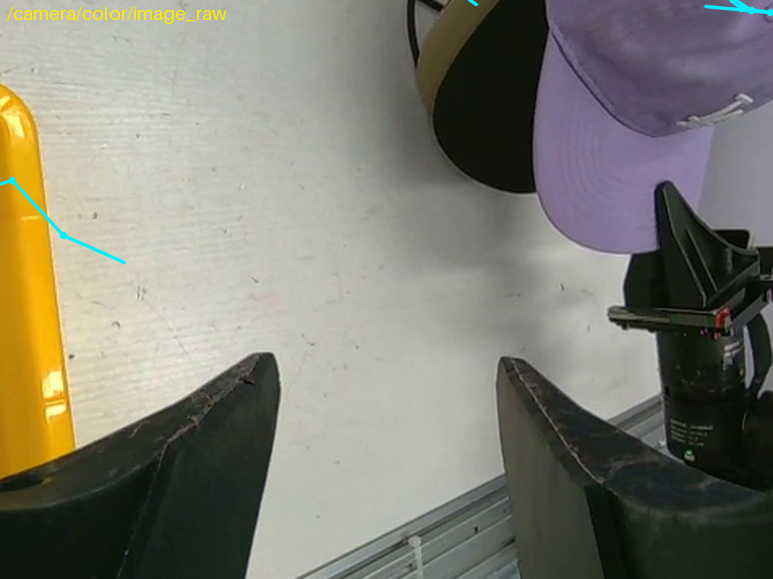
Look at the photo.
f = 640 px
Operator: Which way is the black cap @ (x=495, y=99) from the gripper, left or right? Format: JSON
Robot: {"answer": "right"}
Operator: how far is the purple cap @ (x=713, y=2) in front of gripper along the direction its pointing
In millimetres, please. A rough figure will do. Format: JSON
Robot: {"answer_mm": 199}
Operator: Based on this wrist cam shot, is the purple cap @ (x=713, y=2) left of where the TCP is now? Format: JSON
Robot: {"answer": false}
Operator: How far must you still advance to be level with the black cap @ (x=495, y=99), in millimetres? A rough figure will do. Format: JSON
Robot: {"answer_mm": 260}
